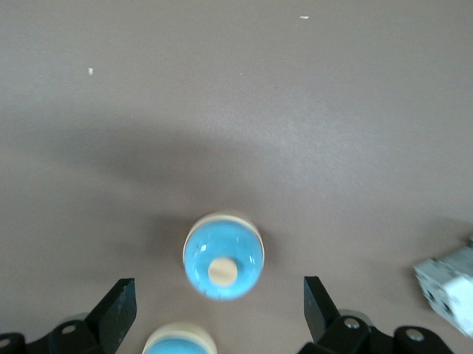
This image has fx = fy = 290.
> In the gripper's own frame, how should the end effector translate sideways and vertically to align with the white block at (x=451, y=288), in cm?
Right 16.3 centimeters, down 2.3 centimeters.
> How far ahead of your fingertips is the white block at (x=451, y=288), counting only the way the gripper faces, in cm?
3.4 centimeters.
